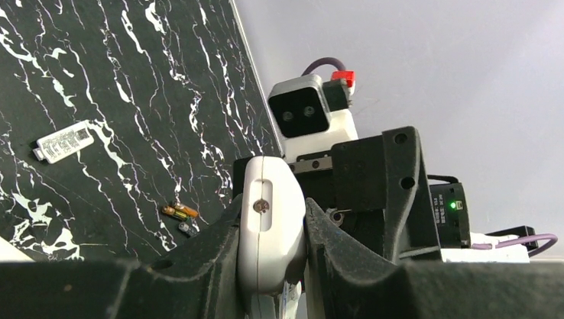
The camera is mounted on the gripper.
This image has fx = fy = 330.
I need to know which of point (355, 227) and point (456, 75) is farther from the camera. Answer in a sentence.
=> That would be point (456, 75).
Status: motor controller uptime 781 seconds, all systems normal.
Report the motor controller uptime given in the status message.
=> The motor controller uptime is 781 seconds.
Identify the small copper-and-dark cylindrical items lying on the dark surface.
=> They look like small batteries.
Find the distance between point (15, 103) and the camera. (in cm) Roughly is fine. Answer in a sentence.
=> Point (15, 103) sits about 28 cm away.
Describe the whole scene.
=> Black gripper fingers hold a smooth white object above a dark surface with white marble-like veins. A small white rectangular piece and a few small cylinders lie on the surface. Another black and white mechanical device with a green light and cables is on the right, in front of a pale background.
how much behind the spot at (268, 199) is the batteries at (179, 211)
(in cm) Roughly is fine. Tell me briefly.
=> About 33 cm further away.
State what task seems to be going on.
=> Possibly handling a device and its batteries
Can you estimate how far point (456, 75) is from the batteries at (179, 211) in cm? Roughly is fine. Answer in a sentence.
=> It's about 56 cm.
